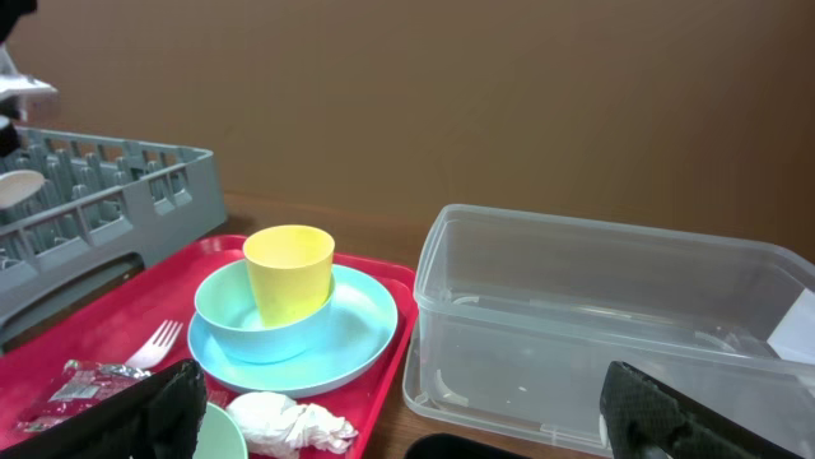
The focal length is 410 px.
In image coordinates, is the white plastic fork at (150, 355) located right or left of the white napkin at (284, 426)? left
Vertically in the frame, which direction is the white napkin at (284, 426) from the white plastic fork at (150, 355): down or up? down
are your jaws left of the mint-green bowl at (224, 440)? no
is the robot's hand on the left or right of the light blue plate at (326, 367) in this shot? right
